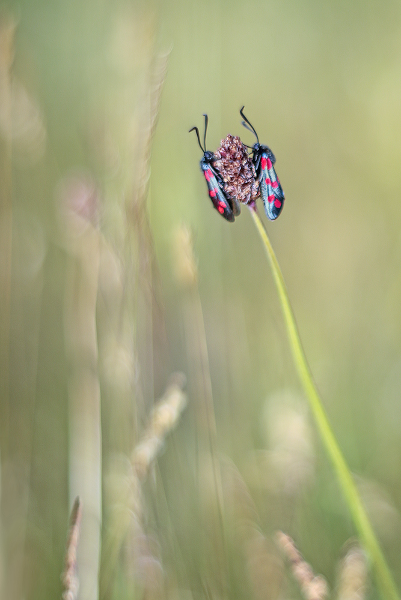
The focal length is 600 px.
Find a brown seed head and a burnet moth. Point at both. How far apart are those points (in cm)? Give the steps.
Brown seed head: at (237, 170), depth: about 14.5 cm
Burnet moth: at (266, 174), depth: about 14.5 cm
Difference in the image plane: about 0.7 cm
Depth difference = 14.5 - 14.5 = 0.0 cm
Straight-line distance = sqrt(difference in the image plane^2 + depth difference^2) = sqrt(0.7^2 + 0.0^2) = 0.7 cm
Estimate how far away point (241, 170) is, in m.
0.14
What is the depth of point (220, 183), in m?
0.15
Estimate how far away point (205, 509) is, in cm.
21.8
